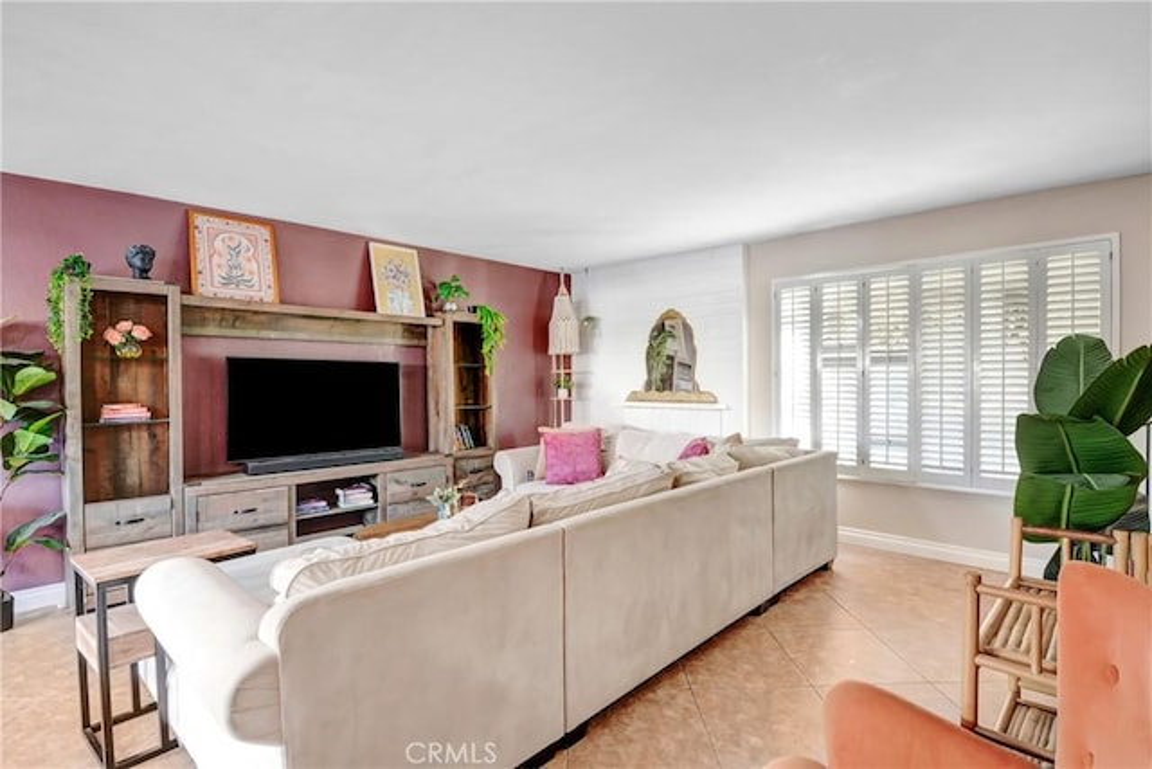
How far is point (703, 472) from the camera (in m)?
2.79
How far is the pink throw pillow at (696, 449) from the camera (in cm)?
399.2
